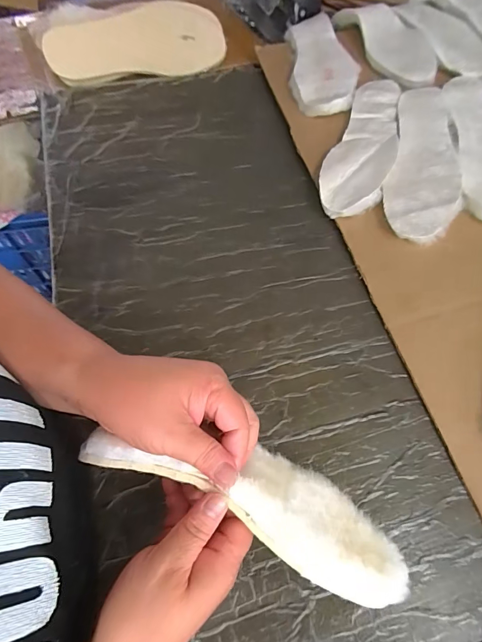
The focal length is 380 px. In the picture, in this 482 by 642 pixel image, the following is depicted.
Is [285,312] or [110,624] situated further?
[285,312]

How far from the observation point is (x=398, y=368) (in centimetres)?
38.9

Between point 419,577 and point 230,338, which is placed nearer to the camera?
point 419,577

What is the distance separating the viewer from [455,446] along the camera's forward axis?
33.3 cm

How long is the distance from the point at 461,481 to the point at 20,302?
0.401m

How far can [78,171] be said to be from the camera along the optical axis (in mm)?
575

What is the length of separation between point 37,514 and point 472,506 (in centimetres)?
34.2

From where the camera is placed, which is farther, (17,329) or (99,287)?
(99,287)

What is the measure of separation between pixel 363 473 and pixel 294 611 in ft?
0.418

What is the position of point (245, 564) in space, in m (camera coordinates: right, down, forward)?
(0.006, 0.204, 0.291)

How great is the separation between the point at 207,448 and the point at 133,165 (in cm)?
46.3

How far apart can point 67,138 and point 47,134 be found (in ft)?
0.078

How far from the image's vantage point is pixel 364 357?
0.399 metres

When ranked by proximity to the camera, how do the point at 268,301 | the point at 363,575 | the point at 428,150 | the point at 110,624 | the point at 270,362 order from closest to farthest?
the point at 110,624
the point at 363,575
the point at 270,362
the point at 268,301
the point at 428,150

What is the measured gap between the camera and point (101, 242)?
19.58 inches

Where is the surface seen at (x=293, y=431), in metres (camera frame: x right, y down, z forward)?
(0.054, 0.111, 0.355)

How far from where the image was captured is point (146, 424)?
0.765 ft

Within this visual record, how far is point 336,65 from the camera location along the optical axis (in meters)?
0.639

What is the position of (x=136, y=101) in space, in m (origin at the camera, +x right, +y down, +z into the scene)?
(-0.151, -0.329, 0.656)

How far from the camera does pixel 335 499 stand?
0.288m

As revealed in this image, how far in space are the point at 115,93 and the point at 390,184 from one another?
1.511 feet

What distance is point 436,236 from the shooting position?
1.465ft

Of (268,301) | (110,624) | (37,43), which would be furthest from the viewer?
(37,43)
